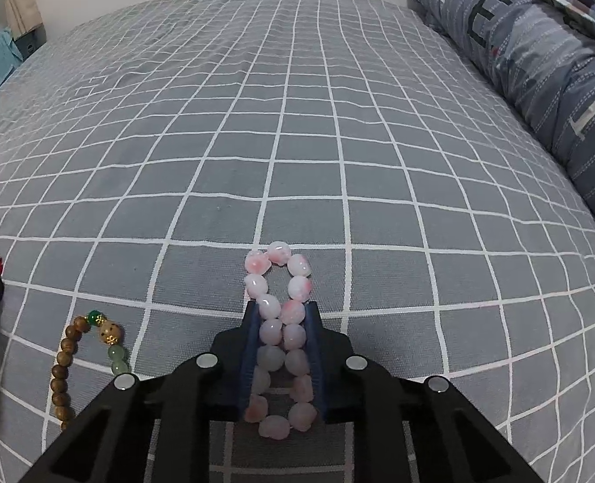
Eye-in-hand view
how far apart point x=112, y=162 and point x=492, y=223
[centimetres] Answer in JSON.

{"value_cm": 30.2}

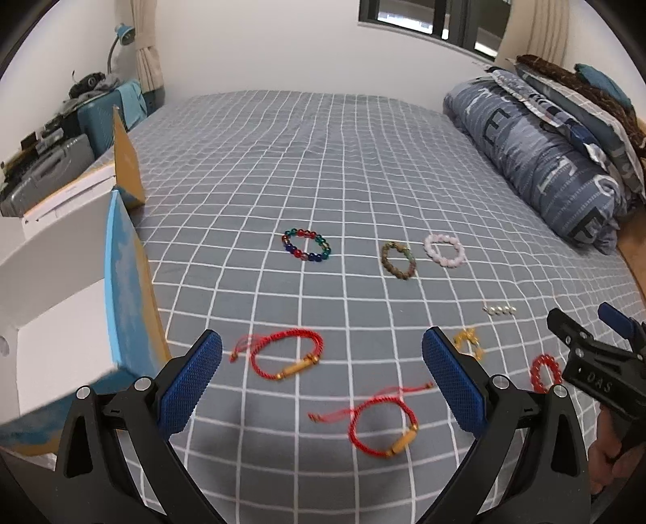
how far apart point x=305, y=231 and point x=118, y=301
[centimetres] Answer in JSON.

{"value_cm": 26.1}

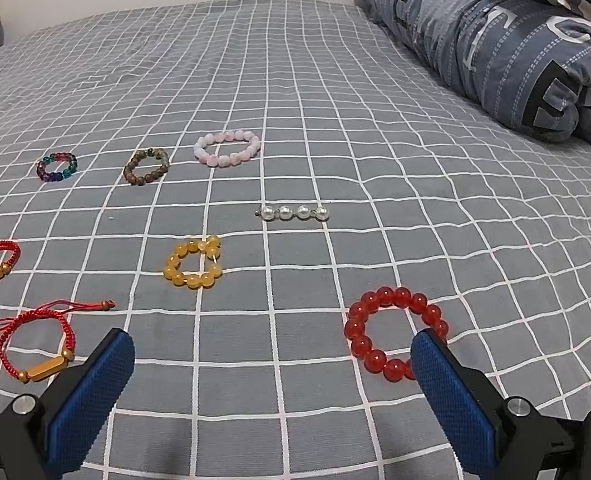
how far apart point x=414, y=361 and point x=256, y=63
[centimetres] Answer in JSON.

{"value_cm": 67.5}

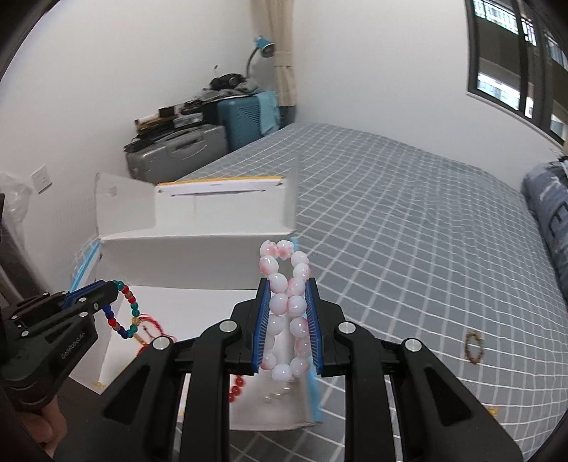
how far apart point x=207, y=175 and point x=293, y=369
[centimetres] Answer in JSON.

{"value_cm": 78.1}

